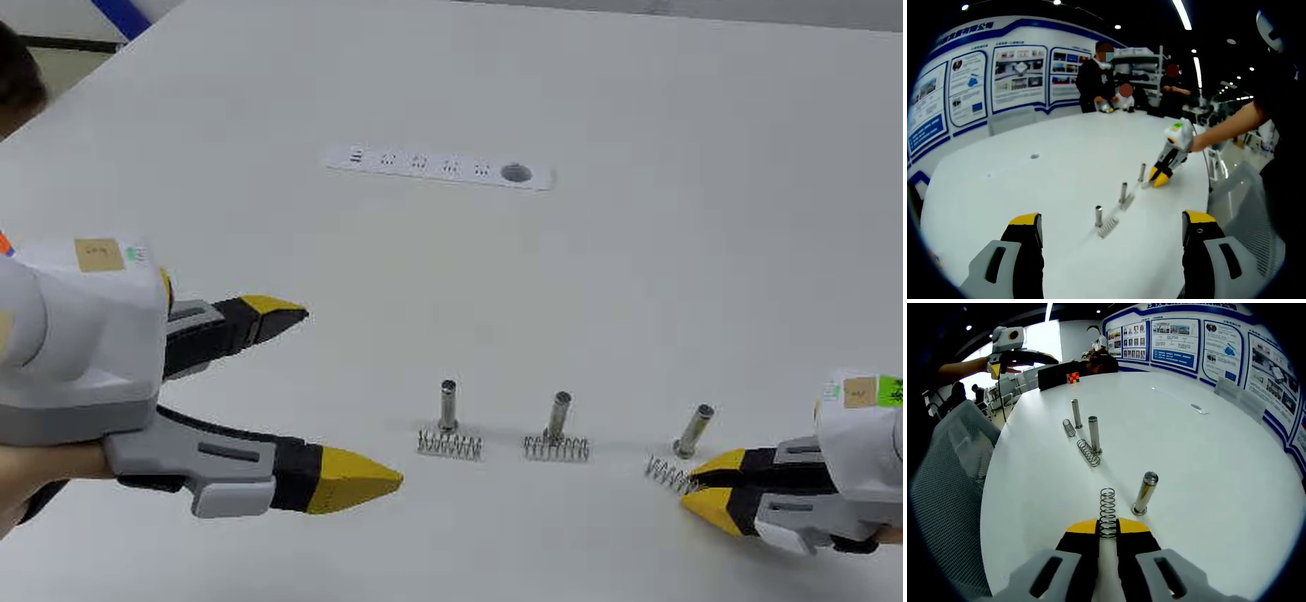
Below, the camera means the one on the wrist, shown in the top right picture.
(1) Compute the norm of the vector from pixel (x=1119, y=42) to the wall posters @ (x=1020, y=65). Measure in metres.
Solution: 2.67 m
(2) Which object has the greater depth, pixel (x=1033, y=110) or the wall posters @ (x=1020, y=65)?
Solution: the wall posters @ (x=1020, y=65)
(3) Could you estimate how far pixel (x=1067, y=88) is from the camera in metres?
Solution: 2.19 m
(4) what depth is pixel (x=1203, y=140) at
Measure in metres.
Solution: 0.32 m
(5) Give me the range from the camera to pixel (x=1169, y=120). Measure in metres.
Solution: 1.32 m
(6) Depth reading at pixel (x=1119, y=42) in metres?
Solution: 2.65 m
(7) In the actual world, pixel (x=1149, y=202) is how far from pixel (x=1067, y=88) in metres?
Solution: 2.48 m
